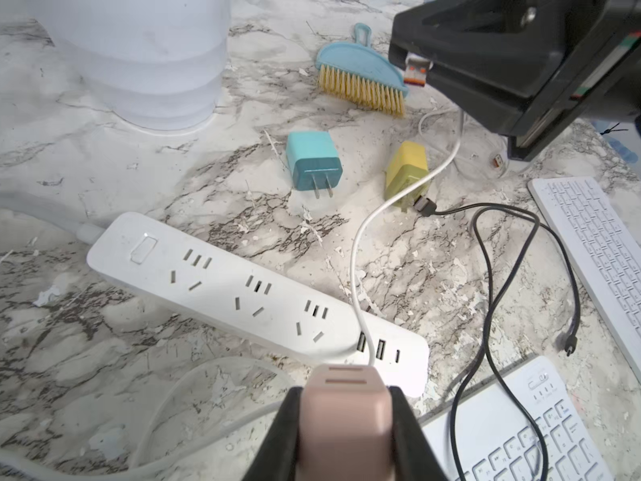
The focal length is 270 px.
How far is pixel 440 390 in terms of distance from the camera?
0.675 feet

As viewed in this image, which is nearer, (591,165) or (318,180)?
(318,180)

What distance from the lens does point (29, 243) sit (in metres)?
0.185

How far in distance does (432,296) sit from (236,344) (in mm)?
167

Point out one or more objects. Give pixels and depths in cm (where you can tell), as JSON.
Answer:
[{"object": "white plug", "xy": [418, 73], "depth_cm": 13.8}, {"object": "white cable", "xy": [353, 270]}, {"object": "black cable", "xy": [424, 205]}, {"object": "power strip", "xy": [241, 292], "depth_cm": 17.8}, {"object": "pink charger", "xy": [345, 399], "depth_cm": 7.1}]

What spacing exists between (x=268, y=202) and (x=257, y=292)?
0.087 m

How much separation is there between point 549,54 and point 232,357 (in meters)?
0.218

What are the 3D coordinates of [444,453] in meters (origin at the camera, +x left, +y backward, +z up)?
(-0.089, -0.187, -0.144)

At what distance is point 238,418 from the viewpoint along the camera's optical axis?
0.170 meters

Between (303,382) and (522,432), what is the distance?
181mm

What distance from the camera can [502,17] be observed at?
0.125 metres

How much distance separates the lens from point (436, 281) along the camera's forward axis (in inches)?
9.69

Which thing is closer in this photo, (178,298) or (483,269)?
(178,298)

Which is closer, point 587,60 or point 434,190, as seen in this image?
point 587,60

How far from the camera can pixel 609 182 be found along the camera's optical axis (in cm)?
39.9

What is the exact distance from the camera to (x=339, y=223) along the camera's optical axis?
24.7cm

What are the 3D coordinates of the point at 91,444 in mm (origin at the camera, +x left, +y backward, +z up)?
(123, -152, -103)

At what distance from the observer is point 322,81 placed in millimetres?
310
